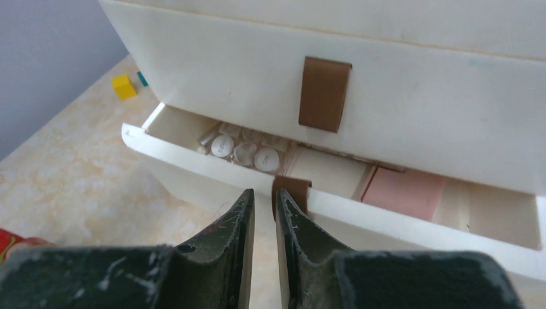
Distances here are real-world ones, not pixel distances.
What is the Euclidean distance between pixel 176,69 and pixel 385,49? 117 millimetres
How much farther away does pixel 176,69 sit than pixel 234,257? 96 millimetres
For my depth test, please say which of pixel 60,95 and pixel 31,36 is the farther object. pixel 60,95
does pixel 385,49 sit further than 200 millimetres away from the lens
Reply YES or NO. NO
